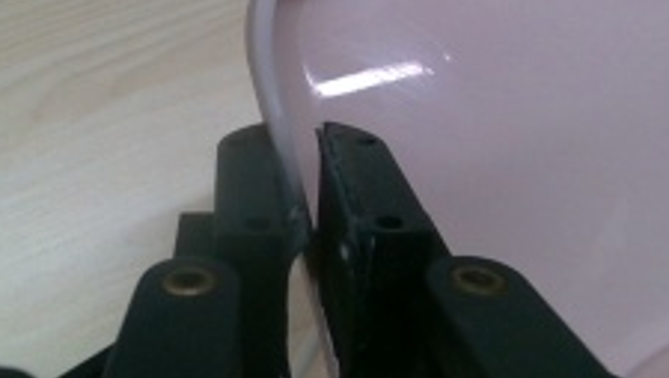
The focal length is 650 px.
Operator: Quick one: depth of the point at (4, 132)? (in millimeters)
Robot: Roughly 246 mm from the viewpoint.
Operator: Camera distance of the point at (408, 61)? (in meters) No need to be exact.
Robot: Maybe 0.18 m.
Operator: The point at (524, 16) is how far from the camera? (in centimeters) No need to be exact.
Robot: About 18 cm from the camera.
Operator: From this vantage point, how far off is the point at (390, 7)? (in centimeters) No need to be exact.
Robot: About 17 cm from the camera.
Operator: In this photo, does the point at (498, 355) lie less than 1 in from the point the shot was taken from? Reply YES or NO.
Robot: NO
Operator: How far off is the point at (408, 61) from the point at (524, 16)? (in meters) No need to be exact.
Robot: Approximately 0.04 m.
